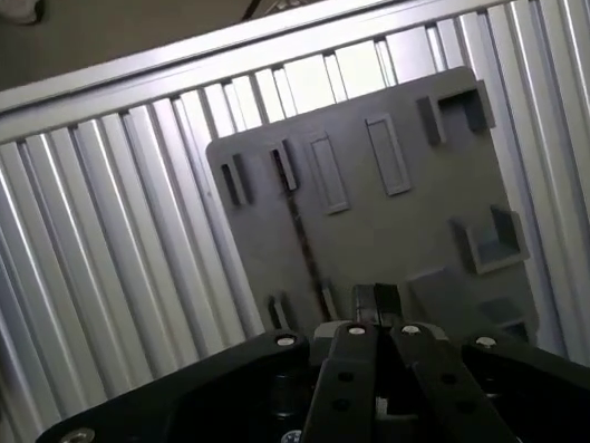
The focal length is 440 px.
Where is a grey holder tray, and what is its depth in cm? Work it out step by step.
Pixel: (388, 174)
Endpoints: (247, 273), (505, 198)
Size in the image = √((505 − 247)² + (273 − 198)²) = 269 px
True size ≈ 20.3 cm
Depth = focal length × true size ÷ size in the image = 440 × 20.3 ÷ 269 = 33.2 cm
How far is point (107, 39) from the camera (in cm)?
106.3
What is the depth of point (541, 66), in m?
0.331
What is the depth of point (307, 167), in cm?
32.5
